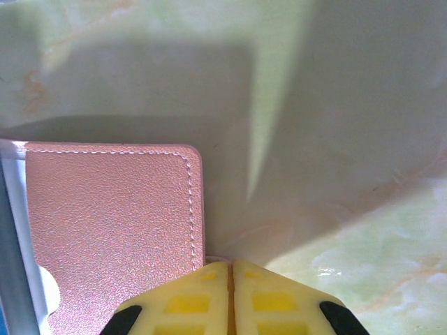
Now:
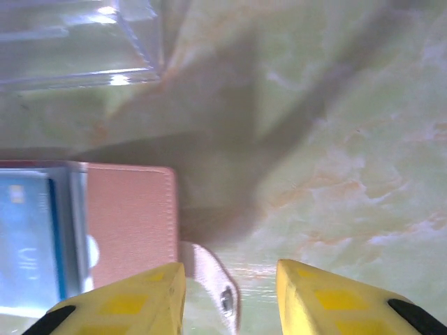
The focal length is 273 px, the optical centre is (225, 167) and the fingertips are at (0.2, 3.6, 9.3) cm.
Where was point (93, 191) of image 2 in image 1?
[40, 191]
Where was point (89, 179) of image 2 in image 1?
[29, 171]
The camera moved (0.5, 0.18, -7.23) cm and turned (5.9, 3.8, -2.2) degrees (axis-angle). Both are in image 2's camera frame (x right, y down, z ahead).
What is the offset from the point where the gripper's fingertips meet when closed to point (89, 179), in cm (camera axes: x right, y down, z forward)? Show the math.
Same point in image 1: (29, 171)
Lens distortion: small
Without the rotation = (29, 171) rotated by (-5.9, -3.8, 2.2) degrees = (-2, 192)
Disparity in x = -2 − 89 = -91 px
Pixels from centre = -2 − 225 = -227 px
Depth = (focal length × move right − pixels from centre × move ahead) ÷ disparity = (273 × 0.5 − (-227) × (-7.23)) ÷ (-91) = (136.5 − 1641.21) ÷ (-91) = -1504.71 ÷ (-91) = 16.5 cm
Right of the camera = (x − centre x) × depth ÷ focal length = (89 − 225) × 16.5 ÷ 273 = -8.2 cm
Down from the camera = (y − centre y) × depth ÷ focal length = (179 − 167) × 16.5 ÷ 273 = 0.7 cm
Offset = (right, down, depth) − fingertips = (-8.2, 0.7, 16.5) − (0.2, 3.6, 9.3) = (-8.4, -2.9, 7.2) cm
Between the fingers? no
